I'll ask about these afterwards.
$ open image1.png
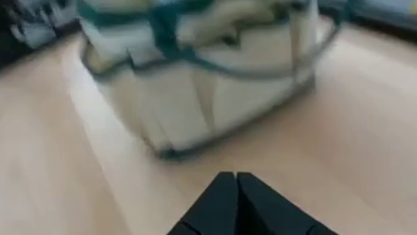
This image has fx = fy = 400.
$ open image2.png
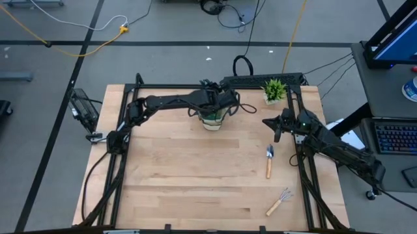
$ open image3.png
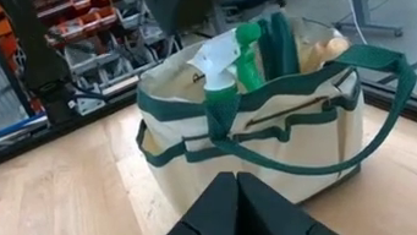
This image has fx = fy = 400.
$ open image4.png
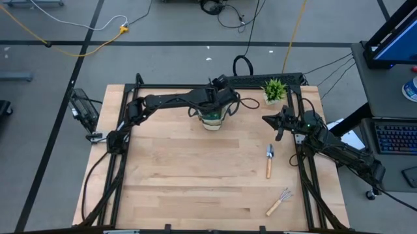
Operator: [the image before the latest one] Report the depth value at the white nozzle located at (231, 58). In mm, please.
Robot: 314 millimeters
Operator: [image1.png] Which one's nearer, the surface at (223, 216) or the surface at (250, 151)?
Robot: the surface at (223, 216)
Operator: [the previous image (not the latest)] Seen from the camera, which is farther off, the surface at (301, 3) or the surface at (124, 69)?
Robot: the surface at (301, 3)
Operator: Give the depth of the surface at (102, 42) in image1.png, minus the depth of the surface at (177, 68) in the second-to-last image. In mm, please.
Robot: -113 millimeters
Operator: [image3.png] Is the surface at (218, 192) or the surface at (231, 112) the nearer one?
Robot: the surface at (218, 192)
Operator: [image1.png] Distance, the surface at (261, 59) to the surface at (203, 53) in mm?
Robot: 47 millimeters
